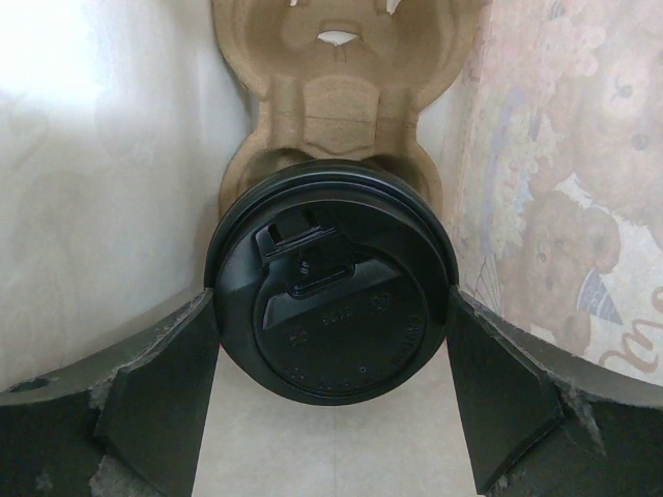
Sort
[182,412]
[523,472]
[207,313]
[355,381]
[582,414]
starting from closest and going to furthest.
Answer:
[582,414] < [523,472] < [182,412] < [207,313] < [355,381]

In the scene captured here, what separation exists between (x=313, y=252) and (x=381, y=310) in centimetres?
3.0

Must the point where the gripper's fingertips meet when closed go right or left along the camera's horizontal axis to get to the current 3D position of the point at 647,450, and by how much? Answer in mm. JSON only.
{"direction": "right", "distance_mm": 37}

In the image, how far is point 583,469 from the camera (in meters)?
0.065

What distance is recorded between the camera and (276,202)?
0.139m

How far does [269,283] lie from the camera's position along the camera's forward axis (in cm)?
14.0

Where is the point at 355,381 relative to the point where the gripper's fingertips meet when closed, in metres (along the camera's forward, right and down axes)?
(0.006, 0.008, 0.029)

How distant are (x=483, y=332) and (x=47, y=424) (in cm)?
8.9

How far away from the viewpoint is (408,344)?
150mm

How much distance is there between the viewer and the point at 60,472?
0.206 feet

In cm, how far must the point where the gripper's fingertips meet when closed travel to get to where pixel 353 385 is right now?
3.2

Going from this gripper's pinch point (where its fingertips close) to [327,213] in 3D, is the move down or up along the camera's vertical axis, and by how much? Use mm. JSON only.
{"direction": "up", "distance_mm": 28}

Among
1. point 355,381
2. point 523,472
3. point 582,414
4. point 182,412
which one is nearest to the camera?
point 582,414

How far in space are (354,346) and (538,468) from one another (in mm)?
77

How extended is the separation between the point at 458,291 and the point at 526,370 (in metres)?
0.057

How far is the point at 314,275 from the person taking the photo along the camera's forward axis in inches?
5.55

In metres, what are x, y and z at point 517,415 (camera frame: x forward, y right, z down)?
(0.088, 0.037, 0.033)

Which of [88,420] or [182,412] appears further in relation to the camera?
[182,412]

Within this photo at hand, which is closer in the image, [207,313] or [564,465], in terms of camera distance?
[564,465]

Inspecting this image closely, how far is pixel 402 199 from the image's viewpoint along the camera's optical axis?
0.471ft

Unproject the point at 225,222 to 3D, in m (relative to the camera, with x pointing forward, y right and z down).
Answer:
(0.142, -0.034, -0.008)

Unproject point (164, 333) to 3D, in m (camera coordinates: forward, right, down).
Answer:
(0.103, -0.038, 0.020)

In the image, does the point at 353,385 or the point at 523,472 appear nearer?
the point at 523,472

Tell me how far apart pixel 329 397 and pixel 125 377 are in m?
0.090

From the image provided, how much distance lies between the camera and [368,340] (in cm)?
14.9

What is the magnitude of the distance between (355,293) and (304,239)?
0.024 meters

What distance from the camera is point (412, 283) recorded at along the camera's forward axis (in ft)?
0.469
